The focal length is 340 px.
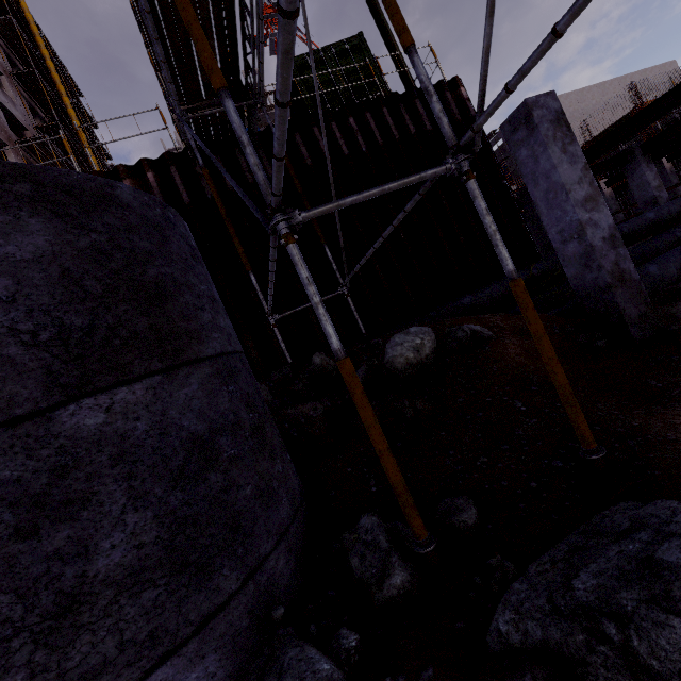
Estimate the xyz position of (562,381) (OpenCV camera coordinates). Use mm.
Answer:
(1685, 311, 2586)

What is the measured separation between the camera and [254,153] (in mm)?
2264

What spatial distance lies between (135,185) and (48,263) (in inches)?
265

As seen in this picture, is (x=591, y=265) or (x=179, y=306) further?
(x=591, y=265)

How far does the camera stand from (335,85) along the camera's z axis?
9.87 meters

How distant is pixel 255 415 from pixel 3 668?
186cm

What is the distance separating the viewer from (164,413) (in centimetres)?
222

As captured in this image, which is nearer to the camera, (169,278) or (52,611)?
(52,611)

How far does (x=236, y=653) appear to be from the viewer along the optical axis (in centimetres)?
207

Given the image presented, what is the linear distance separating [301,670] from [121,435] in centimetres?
154

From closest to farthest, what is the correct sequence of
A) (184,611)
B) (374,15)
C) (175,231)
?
(184,611), (175,231), (374,15)

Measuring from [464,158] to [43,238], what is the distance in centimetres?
287

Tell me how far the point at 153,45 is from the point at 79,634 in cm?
663

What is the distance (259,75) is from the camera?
19.6 feet

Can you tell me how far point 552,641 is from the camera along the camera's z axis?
4.64ft

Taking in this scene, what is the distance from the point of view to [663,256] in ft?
24.9

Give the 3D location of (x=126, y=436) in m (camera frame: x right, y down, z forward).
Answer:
(-1.28, 0.57, 2.03)

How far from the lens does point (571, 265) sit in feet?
18.5

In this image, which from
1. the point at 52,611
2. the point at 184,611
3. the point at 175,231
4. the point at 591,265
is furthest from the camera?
the point at 591,265

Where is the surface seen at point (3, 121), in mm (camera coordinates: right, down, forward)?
(-19070, -12382, 19281)

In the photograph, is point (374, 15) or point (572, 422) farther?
point (374, 15)

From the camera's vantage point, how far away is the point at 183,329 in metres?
2.58

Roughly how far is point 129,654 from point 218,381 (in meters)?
1.62
